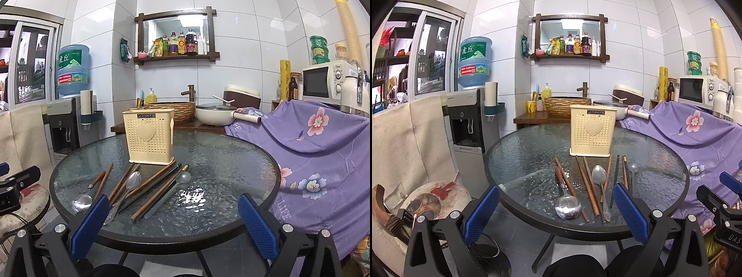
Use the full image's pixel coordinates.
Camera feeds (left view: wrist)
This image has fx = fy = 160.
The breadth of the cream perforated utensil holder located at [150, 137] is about 137 millimetres.
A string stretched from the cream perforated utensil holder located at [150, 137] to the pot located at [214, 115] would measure 620 millimetres.
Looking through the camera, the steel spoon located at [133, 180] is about 342 millimetres away.
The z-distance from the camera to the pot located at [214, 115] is 945 millimetres.
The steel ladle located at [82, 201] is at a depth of 269 millimetres.
